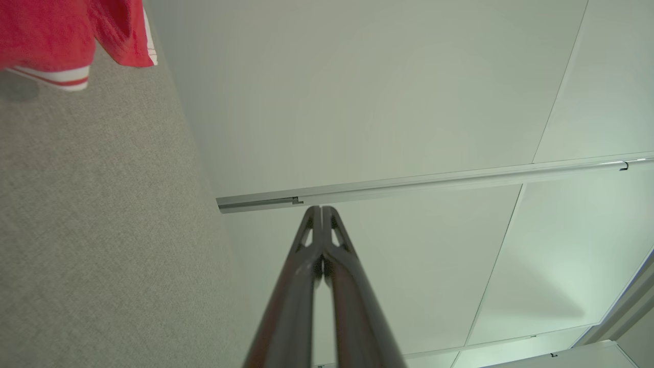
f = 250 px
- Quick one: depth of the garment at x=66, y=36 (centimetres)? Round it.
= 12
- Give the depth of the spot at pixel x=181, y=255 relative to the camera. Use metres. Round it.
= 0.29
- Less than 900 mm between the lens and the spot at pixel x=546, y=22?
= yes
